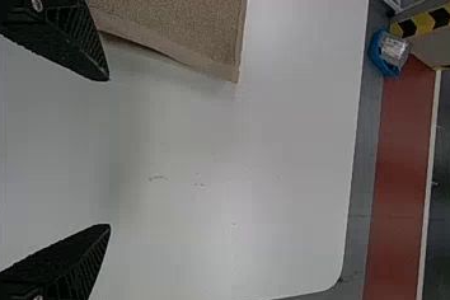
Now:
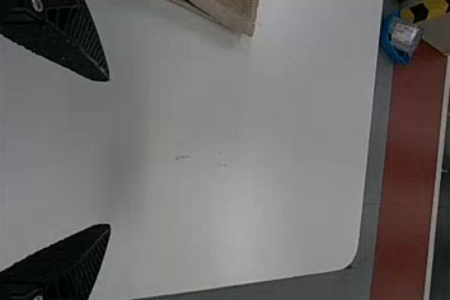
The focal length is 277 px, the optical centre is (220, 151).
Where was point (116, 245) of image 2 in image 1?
hidden
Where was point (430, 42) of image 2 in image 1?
[418, 57]
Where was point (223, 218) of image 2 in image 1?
[196, 238]
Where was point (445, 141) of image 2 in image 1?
[435, 154]
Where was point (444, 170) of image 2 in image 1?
[434, 183]
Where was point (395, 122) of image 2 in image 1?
[386, 135]
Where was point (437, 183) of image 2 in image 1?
[428, 196]
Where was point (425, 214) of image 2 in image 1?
[415, 226]
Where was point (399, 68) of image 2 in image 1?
[389, 80]
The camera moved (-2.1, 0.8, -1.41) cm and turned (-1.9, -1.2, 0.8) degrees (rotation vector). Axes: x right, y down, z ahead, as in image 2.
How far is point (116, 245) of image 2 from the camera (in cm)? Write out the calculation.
Match in image 1: hidden, so can't triangulate
Depth ≈ 25.0 cm
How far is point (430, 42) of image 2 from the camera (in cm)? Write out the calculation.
Match in image 1: (418, 57)
Lens distortion: small
Without the rotation = (418, 57) rotated by (1.9, 1.2, -0.8) degrees = (428, 42)
Disparity in x = 428 − 430 = -2 px, too small to triangulate
Depth ≈ 222.1 cm
